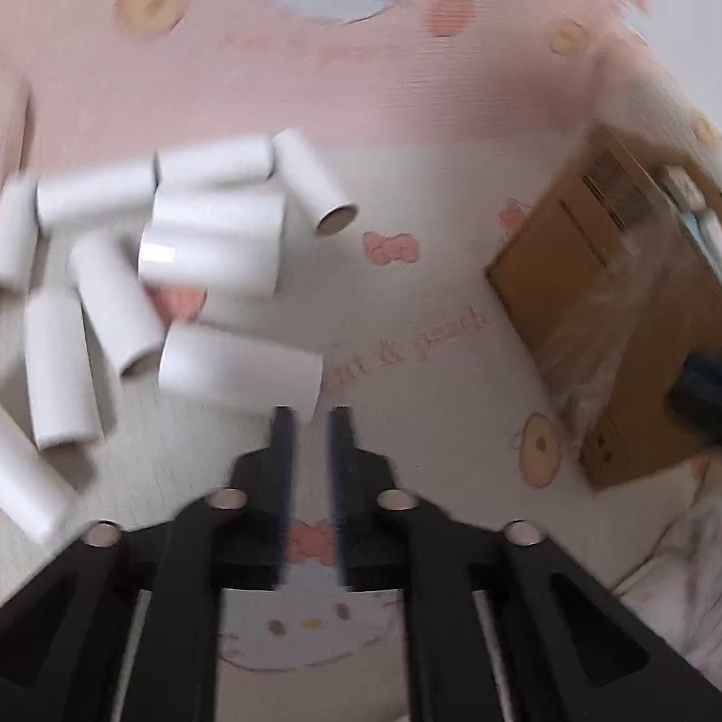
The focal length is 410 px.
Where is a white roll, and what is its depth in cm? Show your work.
Location: (211, 365)
Edges: (162, 352), (319, 392)
Span in pixels = sqrt((319 - 162)^2 + (392 - 352)^2) = 162 px
True span: about 9.5 cm
Distance = focal length * true span / span in pixels = 410 * 9.5 / 162 = 24.0 cm
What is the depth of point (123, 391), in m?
0.229
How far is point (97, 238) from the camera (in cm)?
25.6
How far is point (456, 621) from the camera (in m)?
0.048
